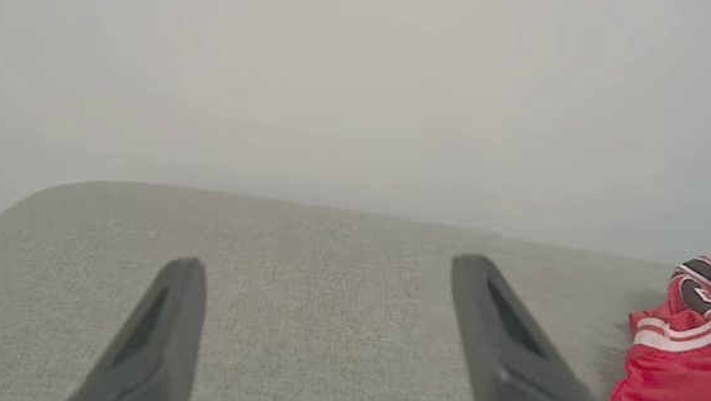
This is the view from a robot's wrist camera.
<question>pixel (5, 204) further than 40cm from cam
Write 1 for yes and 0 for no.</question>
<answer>1</answer>
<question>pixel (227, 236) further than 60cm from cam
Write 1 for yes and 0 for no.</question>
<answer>0</answer>
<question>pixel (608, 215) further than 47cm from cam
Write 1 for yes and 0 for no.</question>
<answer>1</answer>
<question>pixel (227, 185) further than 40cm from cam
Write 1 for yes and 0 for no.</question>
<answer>1</answer>
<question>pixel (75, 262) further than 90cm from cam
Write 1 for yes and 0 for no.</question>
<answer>0</answer>
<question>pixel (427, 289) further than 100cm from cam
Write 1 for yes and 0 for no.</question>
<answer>0</answer>
